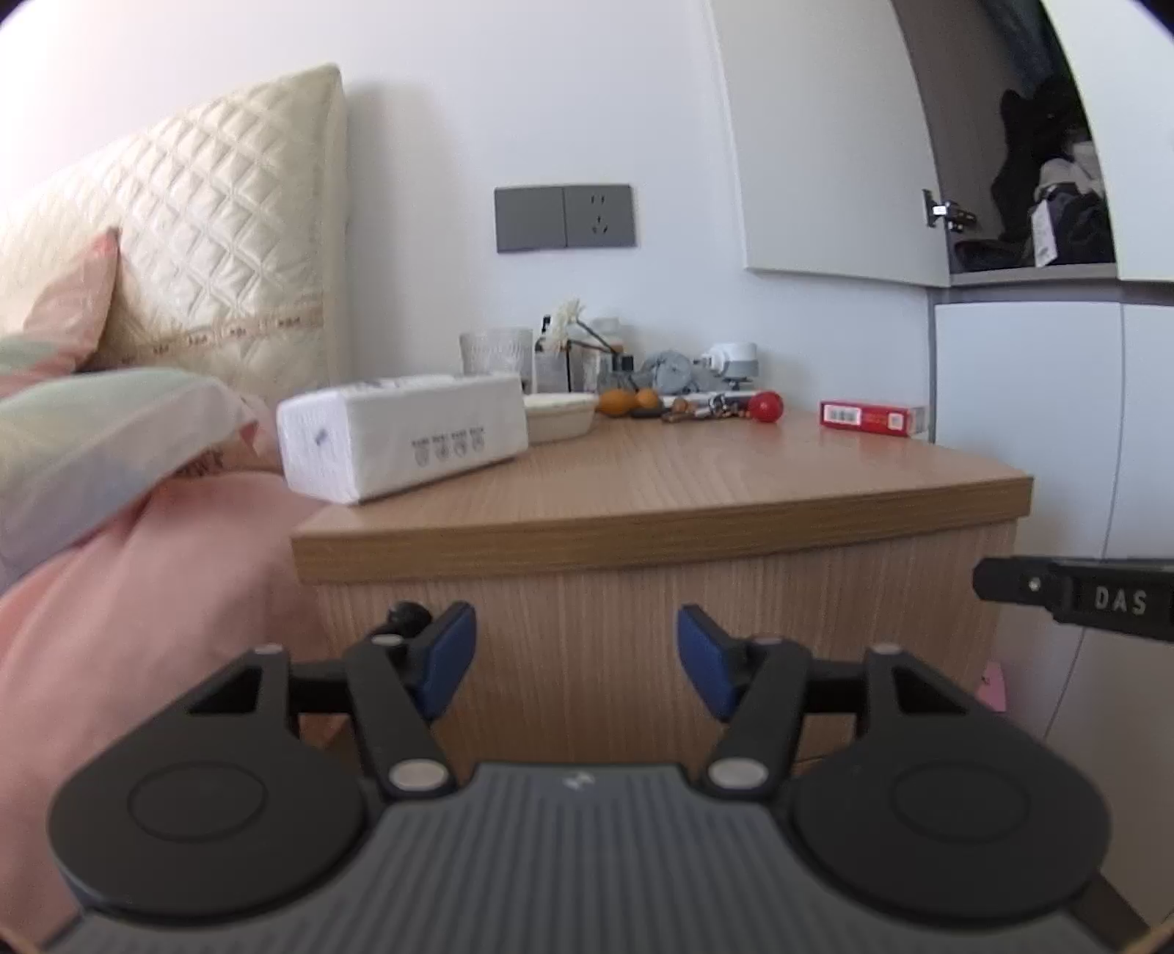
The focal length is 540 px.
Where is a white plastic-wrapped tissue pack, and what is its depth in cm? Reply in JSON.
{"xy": [403, 439], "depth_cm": 27.3}
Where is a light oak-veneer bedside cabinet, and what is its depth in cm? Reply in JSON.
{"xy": [660, 505], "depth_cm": 23.4}
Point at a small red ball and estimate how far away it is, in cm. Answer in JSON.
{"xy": [767, 406], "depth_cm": 45.5}
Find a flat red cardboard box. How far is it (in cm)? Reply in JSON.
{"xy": [869, 418], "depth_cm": 38.8}
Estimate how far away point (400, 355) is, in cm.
63.0
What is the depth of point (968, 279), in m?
0.597
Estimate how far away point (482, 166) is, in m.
0.586
